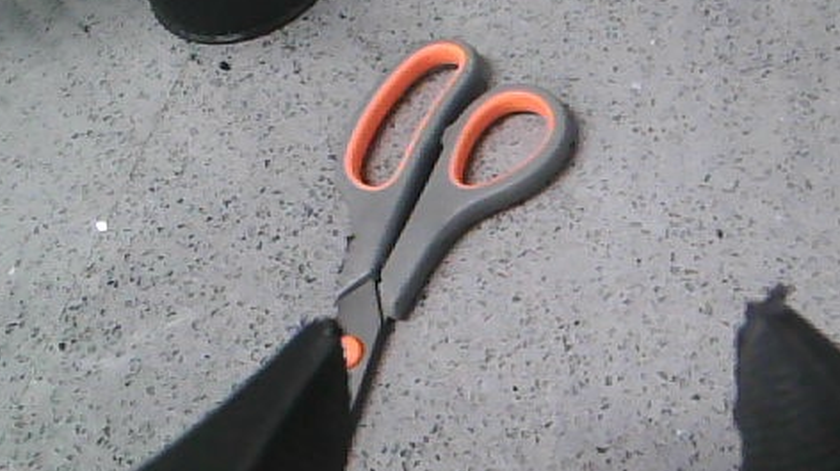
> How far away along the pointing direction is the scissors near (411, 215) from the gripper fingertips in inches? Answer in a sentence.
Along the gripper's pointing direction, the scissors near (411, 215) lies ahead of the fingertips by 6.3 in.
> Is the scissors near (411, 215) rightward of where the gripper currently is? Yes or no?
No.
